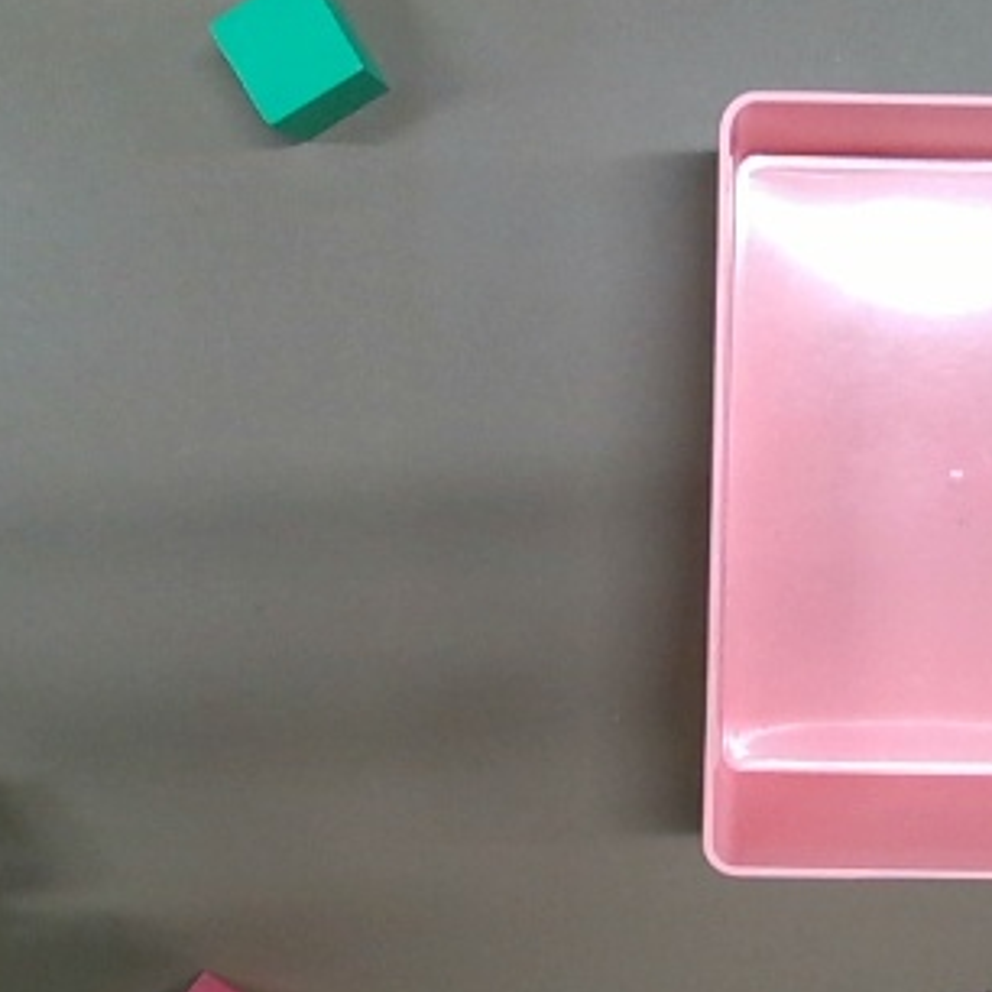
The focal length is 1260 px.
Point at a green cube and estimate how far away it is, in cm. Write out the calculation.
Position in the image: (290, 43)
Edges: (244, 90), (349, 25)
Span in the image = sqrt((349 - 244)^2 + (90 - 25)^2) = 123 px
True span ≈ 5.2 cm
Distance from the camera = focal length * true span / span in the image = 1260 * 5.2 / 123 = 53.3 cm
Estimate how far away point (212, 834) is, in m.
0.649
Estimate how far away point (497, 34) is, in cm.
56.6
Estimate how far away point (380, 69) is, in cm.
57.1
